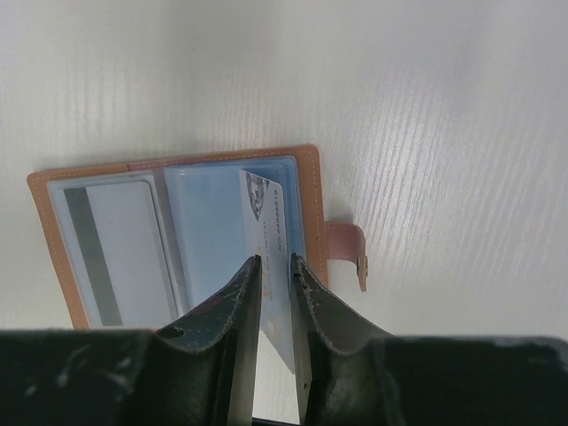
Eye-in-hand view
Prompt: How far into the scene is the spot at pixel (473, 415), counting from the camera?
Response: roughly 2.9 centimeters

Prompt: How far into the scene is the spot at pixel (491, 55), counting from the camera?
Response: roughly 16.4 centimeters

Prompt: How far into the scene is the spot at pixel (222, 309), counting from the camera?
Response: roughly 8.9 centimeters

Prompt: How far into the scene is the spot at pixel (545, 264), counting from the camera?
Response: roughly 19.0 centimeters

Prompt: How far into the scene is the spot at pixel (94, 326), counting from the camera?
Response: roughly 21.5 centimeters

Prompt: How far into the scene is the spot at pixel (417, 136), counting from the camera?
Response: roughly 17.6 centimeters

Prompt: Please verify whether the lens is less than 5.2 centimeters from the spot at pixel (149, 342).
Response: yes

